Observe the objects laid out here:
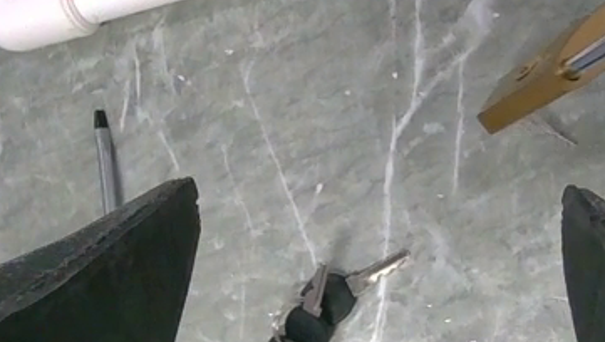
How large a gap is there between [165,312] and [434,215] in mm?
205

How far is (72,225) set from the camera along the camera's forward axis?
374mm

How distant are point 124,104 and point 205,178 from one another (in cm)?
5.3

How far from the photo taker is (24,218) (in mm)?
381

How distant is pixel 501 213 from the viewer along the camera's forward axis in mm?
315

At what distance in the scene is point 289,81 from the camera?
0.34 metres

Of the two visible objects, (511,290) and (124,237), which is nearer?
(124,237)

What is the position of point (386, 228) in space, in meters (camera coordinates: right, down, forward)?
(0.039, 0.026, 0.330)

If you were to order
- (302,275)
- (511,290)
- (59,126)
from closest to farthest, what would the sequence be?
(511,290), (302,275), (59,126)

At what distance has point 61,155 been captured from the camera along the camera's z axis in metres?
0.37

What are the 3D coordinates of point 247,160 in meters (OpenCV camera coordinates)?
(-0.024, -0.006, 0.345)

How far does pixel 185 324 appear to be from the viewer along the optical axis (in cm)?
36.3

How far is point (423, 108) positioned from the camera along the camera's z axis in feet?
1.05

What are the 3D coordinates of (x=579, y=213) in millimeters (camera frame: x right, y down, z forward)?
(54, 8, 136)

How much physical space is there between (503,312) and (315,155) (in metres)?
0.11

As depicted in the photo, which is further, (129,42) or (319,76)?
(129,42)

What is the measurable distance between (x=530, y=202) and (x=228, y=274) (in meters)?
0.14

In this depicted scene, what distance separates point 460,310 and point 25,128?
0.745 ft

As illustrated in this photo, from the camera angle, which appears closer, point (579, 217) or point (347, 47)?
point (579, 217)

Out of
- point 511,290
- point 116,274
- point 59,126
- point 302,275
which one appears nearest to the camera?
point 116,274

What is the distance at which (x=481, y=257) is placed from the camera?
1.049 feet

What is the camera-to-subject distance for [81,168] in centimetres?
36.9

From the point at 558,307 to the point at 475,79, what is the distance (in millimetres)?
107
